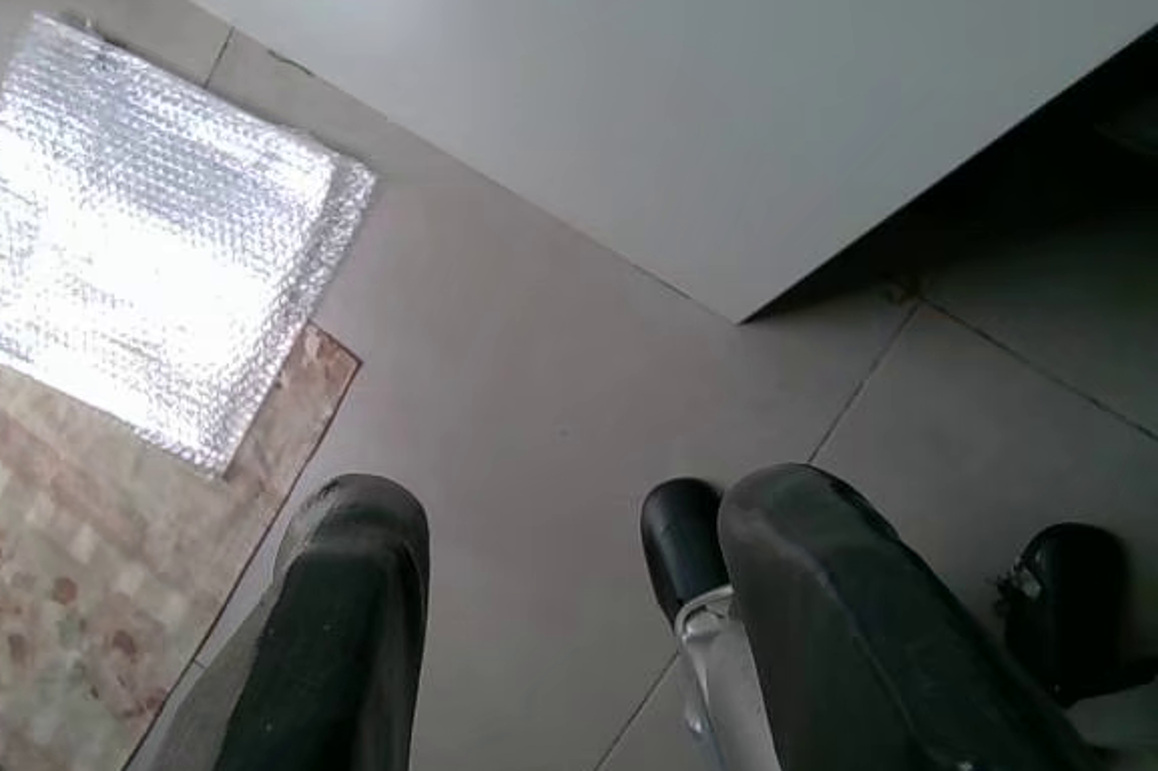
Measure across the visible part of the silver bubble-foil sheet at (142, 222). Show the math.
True span ≈ 28.7 cm
Edges: (57, 388), (208, 96)
Apparent span = sqrt((208 - 57)^2 + (388 - 96)^2) = 329 px
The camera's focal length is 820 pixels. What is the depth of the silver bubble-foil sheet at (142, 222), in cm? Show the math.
Depth = focal length * true span / apparent span = 820 * 28.7 / 329 = 71.5 cm
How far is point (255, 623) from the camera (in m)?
0.086
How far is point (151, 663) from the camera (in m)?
0.748
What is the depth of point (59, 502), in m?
0.739
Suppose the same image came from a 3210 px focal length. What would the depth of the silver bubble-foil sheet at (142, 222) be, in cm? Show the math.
Depth = focal length * true span / apparent span = 3210 * 28.7 / 329 = 280.0 cm
